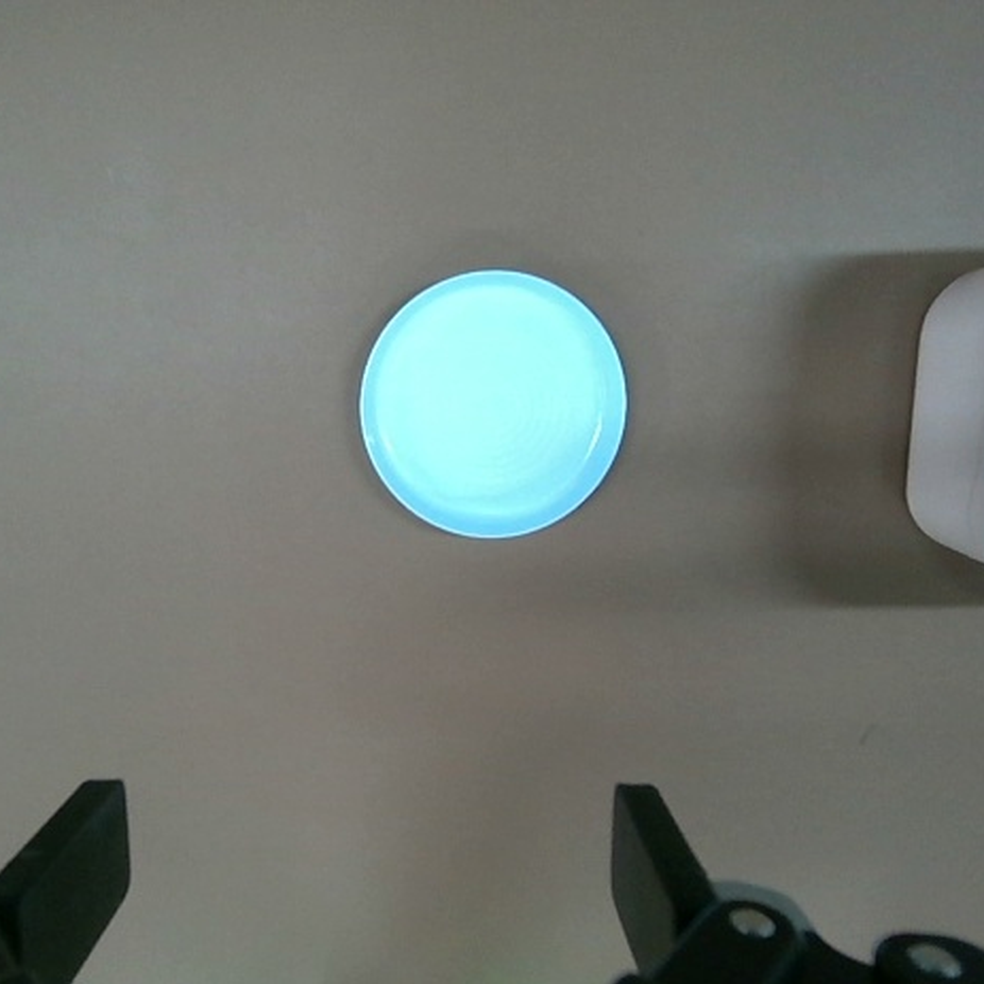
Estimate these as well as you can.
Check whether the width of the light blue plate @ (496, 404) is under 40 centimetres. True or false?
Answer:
true
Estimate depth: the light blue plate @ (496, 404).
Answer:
58.8 centimetres
